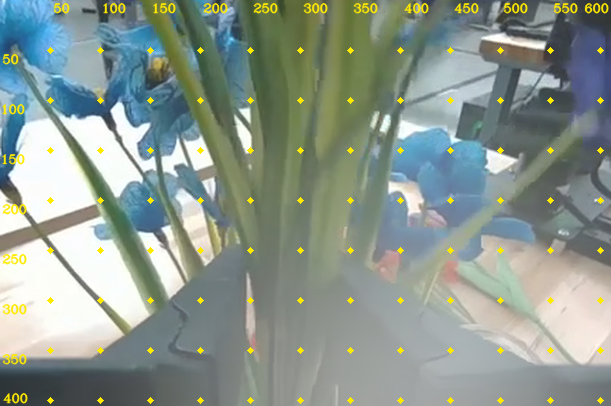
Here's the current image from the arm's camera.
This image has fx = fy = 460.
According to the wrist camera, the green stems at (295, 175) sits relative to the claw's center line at 1.0 inches up.
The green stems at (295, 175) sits 3.7 inches from the camera.
